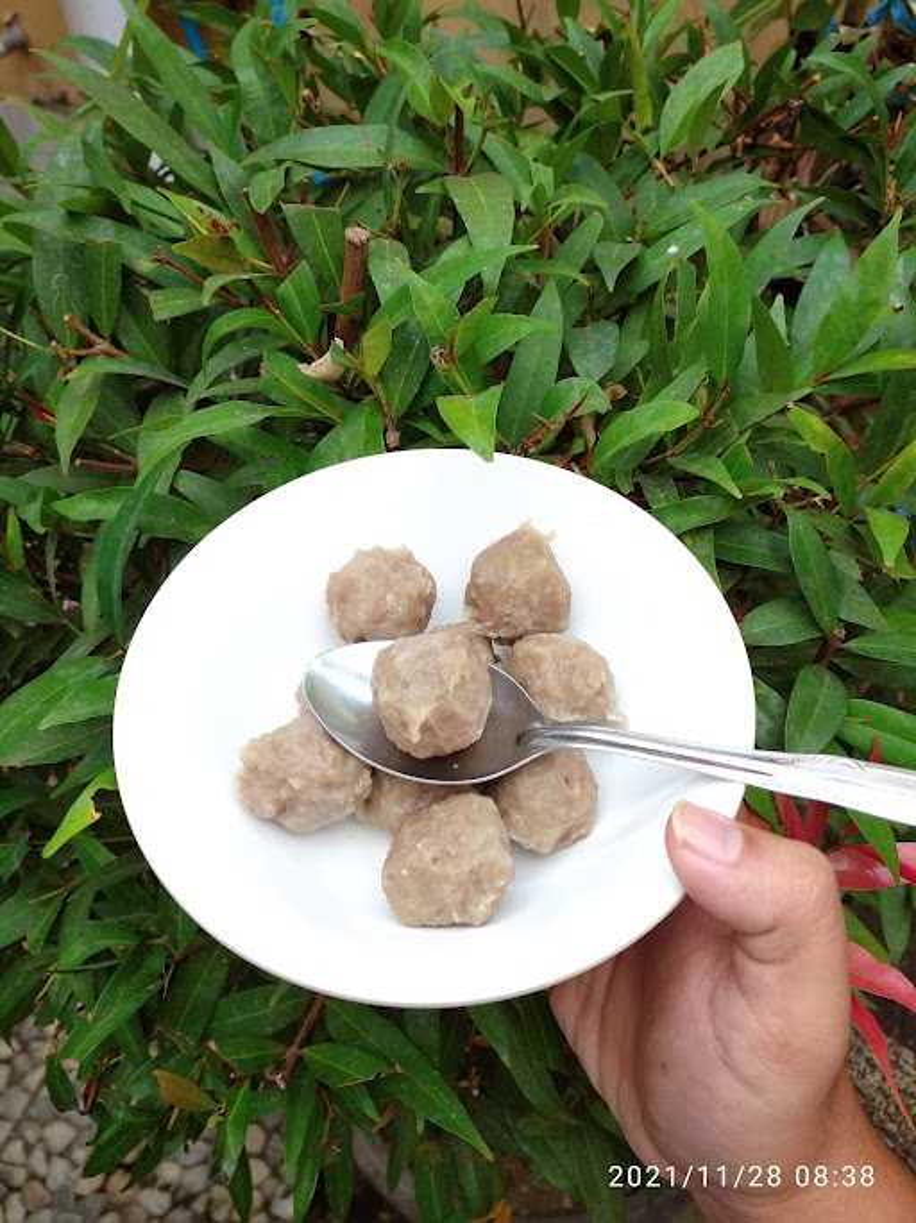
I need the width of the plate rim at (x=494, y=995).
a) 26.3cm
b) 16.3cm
b)
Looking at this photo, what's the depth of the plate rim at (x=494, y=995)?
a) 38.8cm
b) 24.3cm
a)
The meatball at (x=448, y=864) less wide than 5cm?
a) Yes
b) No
a)
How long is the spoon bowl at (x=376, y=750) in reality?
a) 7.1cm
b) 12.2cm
a)
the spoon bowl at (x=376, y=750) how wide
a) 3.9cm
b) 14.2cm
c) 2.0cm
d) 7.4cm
a)
